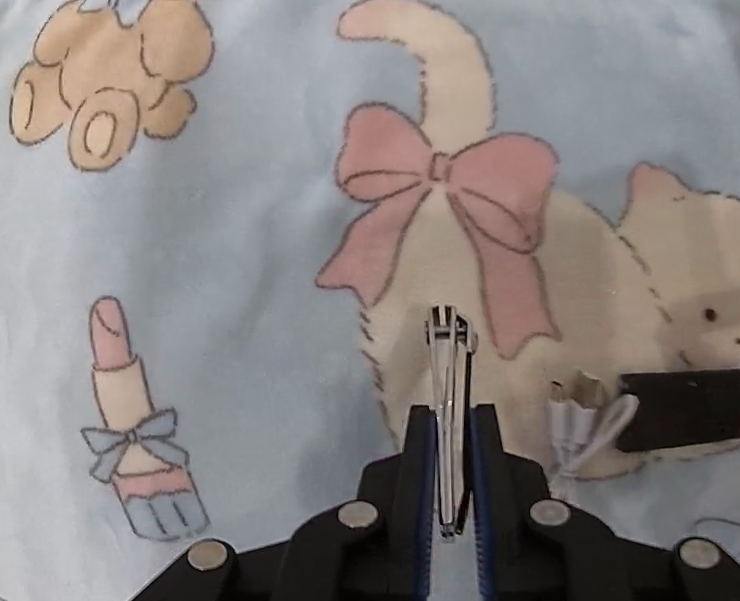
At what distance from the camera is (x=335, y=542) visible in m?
0.074

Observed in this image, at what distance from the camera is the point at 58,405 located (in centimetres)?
16.2

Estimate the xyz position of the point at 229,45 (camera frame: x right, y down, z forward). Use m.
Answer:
(-0.060, -0.100, 0.171)

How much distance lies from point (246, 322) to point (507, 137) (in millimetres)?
118

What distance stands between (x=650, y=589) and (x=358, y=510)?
5.2cm

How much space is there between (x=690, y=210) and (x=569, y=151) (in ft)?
0.206

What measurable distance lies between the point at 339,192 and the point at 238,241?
0.131 ft

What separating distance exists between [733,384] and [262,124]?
22.2 centimetres

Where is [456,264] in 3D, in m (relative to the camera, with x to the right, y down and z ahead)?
(0.031, -0.013, 0.171)

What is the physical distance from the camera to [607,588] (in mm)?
56

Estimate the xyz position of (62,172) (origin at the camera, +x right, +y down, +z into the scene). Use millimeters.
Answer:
(-130, -51, 167)

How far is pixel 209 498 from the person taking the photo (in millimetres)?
162

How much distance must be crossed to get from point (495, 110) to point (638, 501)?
0.171 m

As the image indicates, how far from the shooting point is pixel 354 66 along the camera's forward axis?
17.3 cm

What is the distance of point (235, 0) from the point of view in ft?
0.561

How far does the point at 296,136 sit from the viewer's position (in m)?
0.171

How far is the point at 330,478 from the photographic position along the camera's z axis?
165 mm

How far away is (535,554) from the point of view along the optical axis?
6.9 centimetres
